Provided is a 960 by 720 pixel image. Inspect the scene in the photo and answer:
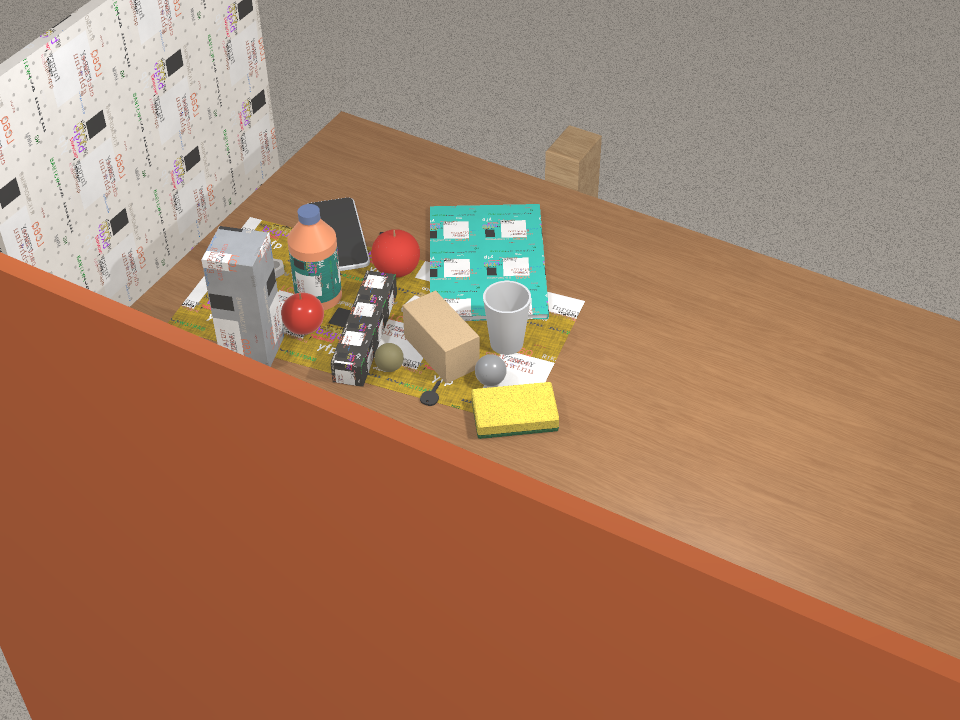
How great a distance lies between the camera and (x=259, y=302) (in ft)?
6.188

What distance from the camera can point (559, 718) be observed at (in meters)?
1.399

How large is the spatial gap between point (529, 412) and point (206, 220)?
835 mm

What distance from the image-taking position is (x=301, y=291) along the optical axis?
6.676 ft

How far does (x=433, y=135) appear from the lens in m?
3.930

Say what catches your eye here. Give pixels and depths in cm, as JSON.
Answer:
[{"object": "box", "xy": [244, 293], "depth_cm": 187.4}]

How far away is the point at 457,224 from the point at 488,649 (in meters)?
0.925

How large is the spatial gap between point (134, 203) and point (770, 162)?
207.4 cm

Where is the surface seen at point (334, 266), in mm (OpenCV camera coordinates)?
(-204, -131, 2017)

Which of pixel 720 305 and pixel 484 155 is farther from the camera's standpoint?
pixel 484 155

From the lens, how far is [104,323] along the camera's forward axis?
4.470ft

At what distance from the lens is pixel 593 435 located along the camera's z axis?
1882 mm

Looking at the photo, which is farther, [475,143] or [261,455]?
[475,143]

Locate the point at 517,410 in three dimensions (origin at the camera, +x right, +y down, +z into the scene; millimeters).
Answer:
(49, 66, 1880)

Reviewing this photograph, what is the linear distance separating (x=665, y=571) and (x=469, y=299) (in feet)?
3.097

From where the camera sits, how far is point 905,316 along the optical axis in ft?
6.684

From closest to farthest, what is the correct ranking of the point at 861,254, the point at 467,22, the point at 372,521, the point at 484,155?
the point at 372,521 → the point at 861,254 → the point at 484,155 → the point at 467,22

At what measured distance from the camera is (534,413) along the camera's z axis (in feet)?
6.156
